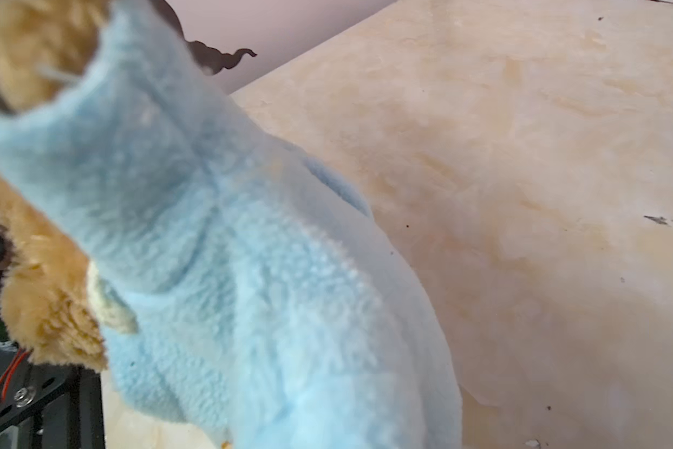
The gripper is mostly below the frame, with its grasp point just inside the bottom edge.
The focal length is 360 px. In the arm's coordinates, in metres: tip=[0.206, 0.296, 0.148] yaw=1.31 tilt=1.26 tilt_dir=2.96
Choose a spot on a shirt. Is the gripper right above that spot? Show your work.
Shirt: pixel (233, 289)
Spot straight below the gripper: (339, 439)
Error right in the image ≈ -0.003 m
Error up in the image ≈ 0.004 m
Image right, in the arm's axes = (cos(yaw), sin(yaw)) = (cos(1.31), sin(1.31)) = (0.258, 0.966)
Image up, in the arm's axes = (-sin(yaw), cos(yaw)) = (-0.966, 0.258)
Move = error right × image right + error up × image up = -0.003 × (0.258, 0.966) + 0.004 × (-0.966, 0.258) = (-0.005, -0.002) m
Target = tip + move = (0.206, 0.296) + (-0.005, -0.002) = (0.201, 0.294) m
Distance to move = √((-0.005)² + (-0.002)²) = 0.005 m
Lined up (within 0.02 m)? 0.005 < 0.02, so yes
